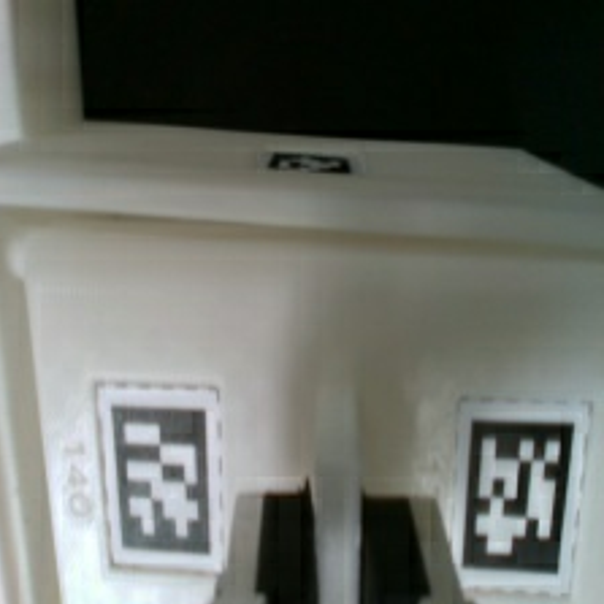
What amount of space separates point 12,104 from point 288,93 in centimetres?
7.2

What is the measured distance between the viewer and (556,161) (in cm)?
12.9

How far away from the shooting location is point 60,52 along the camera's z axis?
0.123 metres

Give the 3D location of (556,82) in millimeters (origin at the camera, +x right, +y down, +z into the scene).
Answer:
(75, -36, 125)

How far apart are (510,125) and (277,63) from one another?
0.231 ft

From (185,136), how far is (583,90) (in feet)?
0.373

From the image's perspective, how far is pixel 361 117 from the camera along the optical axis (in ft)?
0.426

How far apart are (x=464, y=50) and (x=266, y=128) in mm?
60

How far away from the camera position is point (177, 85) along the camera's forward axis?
13.1cm

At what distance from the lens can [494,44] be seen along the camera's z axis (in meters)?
0.124

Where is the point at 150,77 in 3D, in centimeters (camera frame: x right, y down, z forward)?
(-4.6, -3.9, 13.1)

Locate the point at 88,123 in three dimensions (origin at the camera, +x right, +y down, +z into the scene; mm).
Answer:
(-66, -31, 133)

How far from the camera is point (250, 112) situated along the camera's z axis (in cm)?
13.2

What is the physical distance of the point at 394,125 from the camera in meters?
0.130

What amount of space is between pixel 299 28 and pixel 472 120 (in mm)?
54

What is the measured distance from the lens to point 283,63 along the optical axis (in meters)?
0.129

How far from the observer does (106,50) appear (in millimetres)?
131
